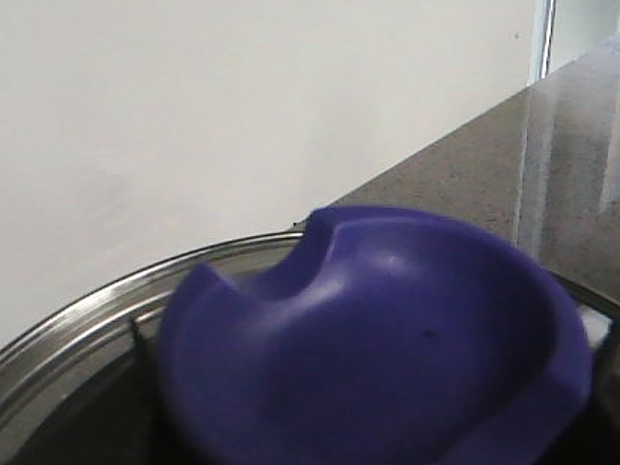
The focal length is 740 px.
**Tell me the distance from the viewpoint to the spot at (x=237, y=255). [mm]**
184

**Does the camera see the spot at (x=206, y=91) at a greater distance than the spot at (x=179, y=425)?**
yes

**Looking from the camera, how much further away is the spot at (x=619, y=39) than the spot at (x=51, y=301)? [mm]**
439

